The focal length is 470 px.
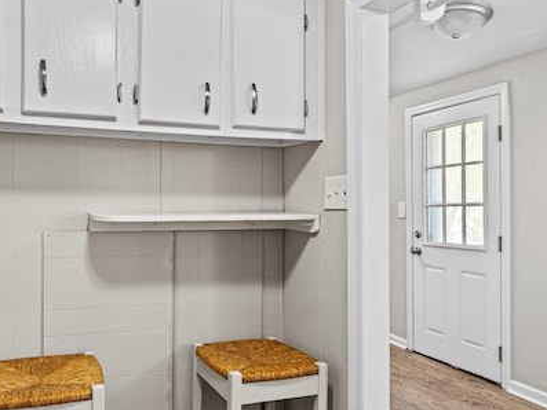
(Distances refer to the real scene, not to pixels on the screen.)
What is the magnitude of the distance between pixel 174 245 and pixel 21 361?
753mm

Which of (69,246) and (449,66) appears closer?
(69,246)

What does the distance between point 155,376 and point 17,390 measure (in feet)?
2.24

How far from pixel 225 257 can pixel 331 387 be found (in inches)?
27.4

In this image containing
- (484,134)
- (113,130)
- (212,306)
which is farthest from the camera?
(484,134)

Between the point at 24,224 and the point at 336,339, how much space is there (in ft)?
4.27

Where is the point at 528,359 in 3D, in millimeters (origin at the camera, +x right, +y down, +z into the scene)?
(1693, 1049, 3460)

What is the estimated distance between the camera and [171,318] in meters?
2.02

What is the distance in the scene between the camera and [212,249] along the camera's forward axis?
212 centimetres

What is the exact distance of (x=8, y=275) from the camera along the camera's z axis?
1715mm

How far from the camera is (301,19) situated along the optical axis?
196 centimetres

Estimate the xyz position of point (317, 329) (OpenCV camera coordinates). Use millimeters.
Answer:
(173, 516, 1997)

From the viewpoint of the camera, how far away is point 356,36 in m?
1.81

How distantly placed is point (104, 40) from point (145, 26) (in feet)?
0.53

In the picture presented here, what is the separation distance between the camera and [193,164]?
6.83 feet

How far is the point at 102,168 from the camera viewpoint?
1.89 metres

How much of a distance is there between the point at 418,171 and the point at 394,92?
0.76m

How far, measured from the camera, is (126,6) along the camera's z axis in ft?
5.47

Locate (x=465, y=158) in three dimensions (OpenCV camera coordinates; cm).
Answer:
(146, -36, 394)

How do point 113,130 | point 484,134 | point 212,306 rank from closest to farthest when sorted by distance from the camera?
point 113,130 < point 212,306 < point 484,134

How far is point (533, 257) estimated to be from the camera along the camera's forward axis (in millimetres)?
3443

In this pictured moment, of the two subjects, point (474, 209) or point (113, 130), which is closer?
point (113, 130)

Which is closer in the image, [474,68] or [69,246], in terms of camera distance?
[69,246]
